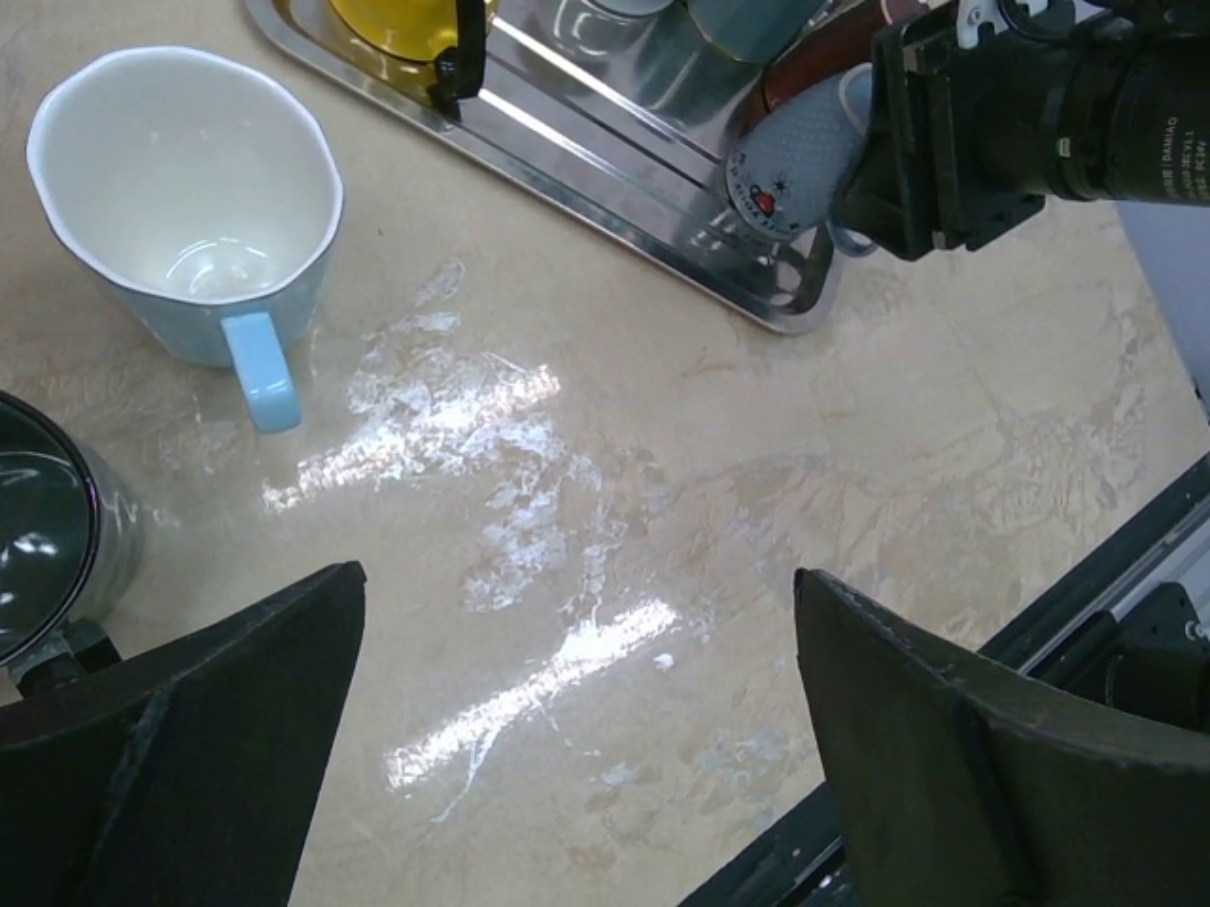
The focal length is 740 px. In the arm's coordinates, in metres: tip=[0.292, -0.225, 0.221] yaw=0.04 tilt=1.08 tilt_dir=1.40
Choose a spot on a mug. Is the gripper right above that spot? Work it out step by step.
Mug: pixel (182, 171)
Spot straight below the gripper: (429, 596)
Error right in the image ≈ -0.105 m
Error up in the image ≈ 0.148 m
Image right, in the arm's axes = (cos(yaw), sin(yaw)) = (cos(0.04), sin(0.04)) = (0.999, 0.040)
Image up, in the arm's axes = (-sin(yaw), cos(yaw)) = (-0.040, 0.999)
Move = error right × image right + error up × image up = -0.105 × (0.999, 0.040) + 0.148 × (-0.040, 0.999) = (-0.111, 0.144) m
Goal = tip + move = (0.292, -0.225) + (-0.111, 0.144) = (0.181, -0.081) m
Length of the move = √((-0.111)² + 0.144²) = 0.182 m
Lined up (within 0.02 m)? 0.182 ≥ 0.02, so no
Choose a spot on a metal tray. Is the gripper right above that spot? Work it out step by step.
Metal tray: pixel (607, 112)
Spot straight below the gripper: (429, 596)
Error right in the image ≈ 0.083 m
Error up in the image ≈ 0.267 m
Image right, in the arm's axes = (cos(yaw), sin(yaw)) = (cos(0.04), sin(0.04)) = (0.999, 0.040)
Image up, in the arm's axes = (-sin(yaw), cos(yaw)) = (-0.040, 0.999)
Move = error right × image right + error up × image up = 0.083 × (0.999, 0.040) + 0.267 × (-0.040, 0.999) = (0.072, 0.270) m
Goal = tip + move = (0.292, -0.225) + (0.072, 0.270) = (0.364, 0.045) m
Length of the move = √(0.072² + 0.270²) = 0.279 m
Lined up (within 0.02 m)? 0.279 ≥ 0.02, so no
